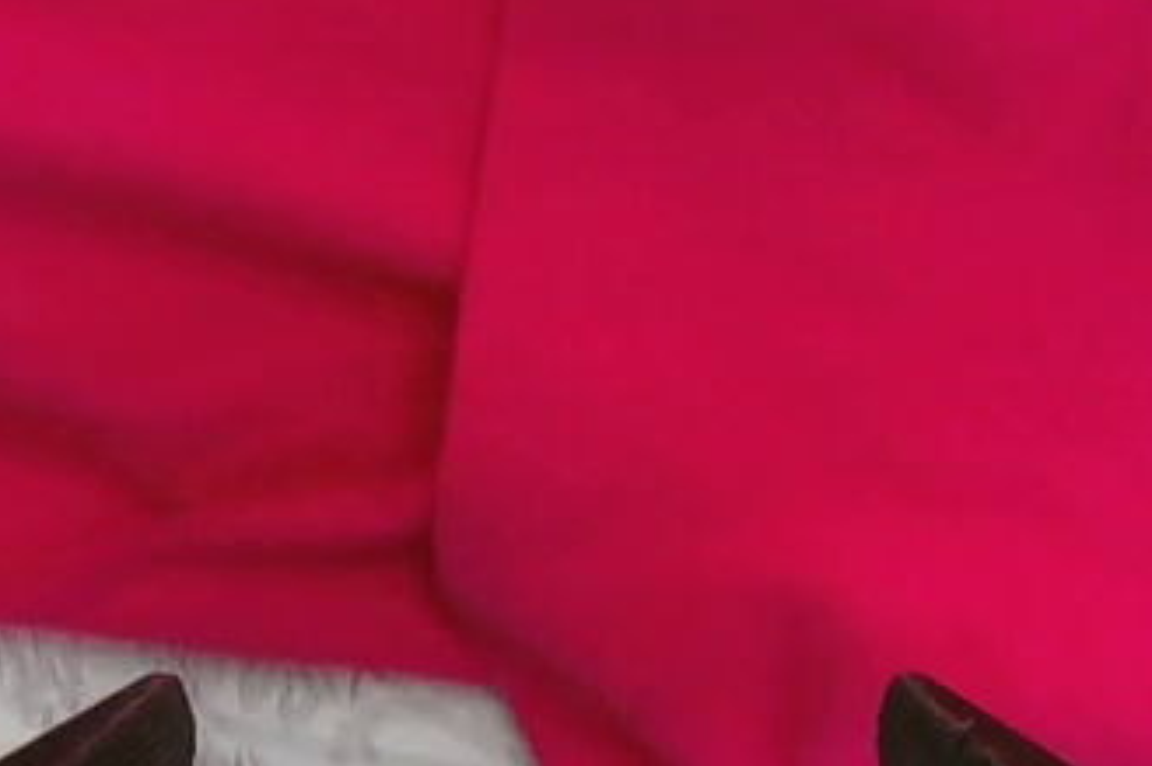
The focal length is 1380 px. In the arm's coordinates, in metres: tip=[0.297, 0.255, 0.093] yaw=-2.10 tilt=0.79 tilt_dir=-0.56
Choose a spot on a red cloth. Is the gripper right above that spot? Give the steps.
Red cloth: pixel (677, 211)
Going straight down, the gripper lands at: (526, 633)
Offset right in the picture ≈ 0.021 m
Offset up in the picture ≈ 0.060 m
Picture right, in the arm's axes = (cos(yaw), sin(yaw)) = (cos(-2.10), sin(-2.10)) = (-0.505, -0.863)
Picture up, in the arm's axes = (-sin(yaw), cos(yaw)) = (0.863, -0.505)
Move = offset right · picture right + offset up · picture up = 0.021 · (-0.505, -0.863) + 0.060 · (0.863, -0.505) = (0.041, -0.048) m
Goal = tip + move = (0.297, 0.255) + (0.041, -0.048) = (0.338, 0.207) m
Distance to move = √(0.041² + (-0.048)²) = 0.063 m
Lined up (within 0.02 m)? 0.063 ≥ 0.02, so no
